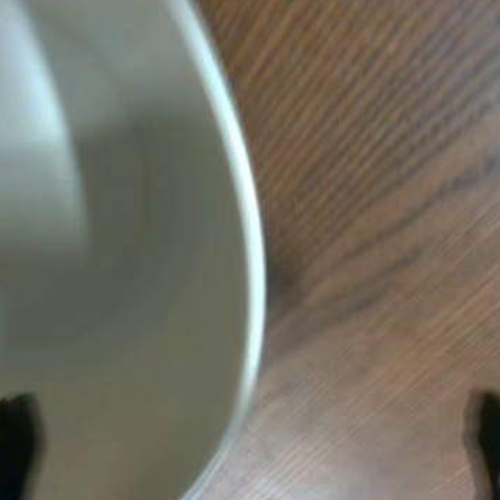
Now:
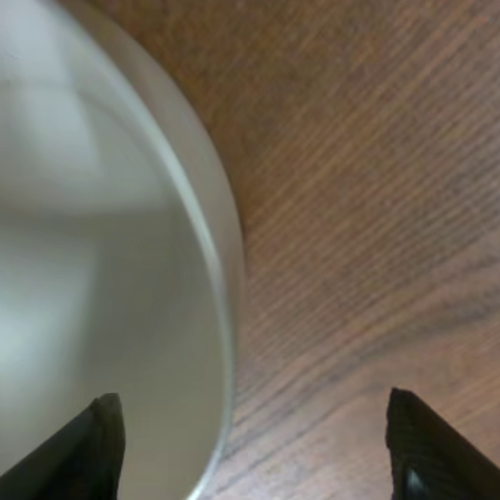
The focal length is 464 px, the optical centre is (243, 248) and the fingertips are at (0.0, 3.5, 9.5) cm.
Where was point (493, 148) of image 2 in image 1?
[343, 131]
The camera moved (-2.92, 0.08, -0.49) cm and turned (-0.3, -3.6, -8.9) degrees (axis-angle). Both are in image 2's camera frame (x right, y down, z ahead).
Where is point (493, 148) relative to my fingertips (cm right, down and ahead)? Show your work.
In image 1: (343, 131)
Lens distortion: small
Corrected for the turn = (343, 131) rotated by (0.3, 3.6, 8.9) degrees = (392, 146)
Parallax in x = 392 - 493 = -101 px
Pixels from centre = 392 - 243 = 149 px
Depth = (focal length × move right - pixels from centre × move ahead) / parallax = (464 × (-2.92) - 149 × (-0.49)) / (-101) = (-1354.88 - (-73.01)) / (-101) = -1281.87 / (-101) = 12.7 cm
Right of the camera = (x - centre x) × depth / focal length = (493 - 243) × 12.7 / 464 = 6.8 cm
Down from the camera = (y - centre y) × depth / focal length = (148 - 248) × 12.7 / 464 = -2.7 cm
From the fingertips = (right, down, depth) - fingertips = (6.8, -2.7, 12.7) - (0.0, 3.5, 9.5) = (6.8, -6.2, 3.2) cm
Would the fingertips close on that exact spot? no
